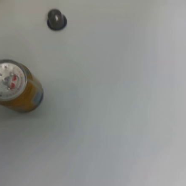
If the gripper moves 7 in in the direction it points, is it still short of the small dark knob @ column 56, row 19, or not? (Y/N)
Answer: Y
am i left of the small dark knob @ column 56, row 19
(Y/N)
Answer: N
